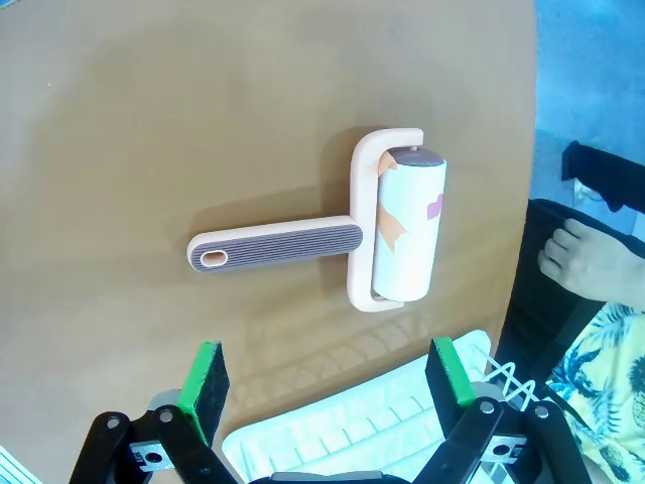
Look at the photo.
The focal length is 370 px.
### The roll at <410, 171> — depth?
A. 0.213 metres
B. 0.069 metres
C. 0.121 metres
A

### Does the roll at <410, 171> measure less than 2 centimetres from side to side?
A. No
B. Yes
A

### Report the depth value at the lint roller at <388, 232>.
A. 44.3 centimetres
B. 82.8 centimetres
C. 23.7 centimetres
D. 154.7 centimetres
C

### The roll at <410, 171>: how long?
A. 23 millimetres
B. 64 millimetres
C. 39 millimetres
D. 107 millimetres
D

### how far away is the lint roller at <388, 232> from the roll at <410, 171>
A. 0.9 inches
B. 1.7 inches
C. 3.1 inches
B

